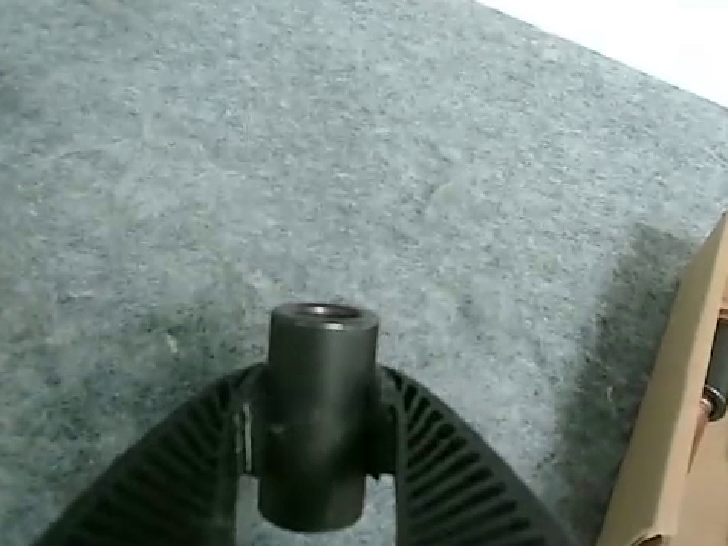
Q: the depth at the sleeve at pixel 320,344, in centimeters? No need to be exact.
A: Approx. 12 centimeters
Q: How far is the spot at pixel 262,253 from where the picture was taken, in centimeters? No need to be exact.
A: Approx. 25 centimeters
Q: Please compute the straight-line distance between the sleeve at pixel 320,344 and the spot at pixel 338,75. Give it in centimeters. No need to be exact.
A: Approx. 25 centimeters
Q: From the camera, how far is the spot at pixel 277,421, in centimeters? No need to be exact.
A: Approx. 12 centimeters
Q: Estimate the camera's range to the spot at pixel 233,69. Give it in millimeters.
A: Approx. 324 millimeters
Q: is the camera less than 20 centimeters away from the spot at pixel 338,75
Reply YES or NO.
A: NO
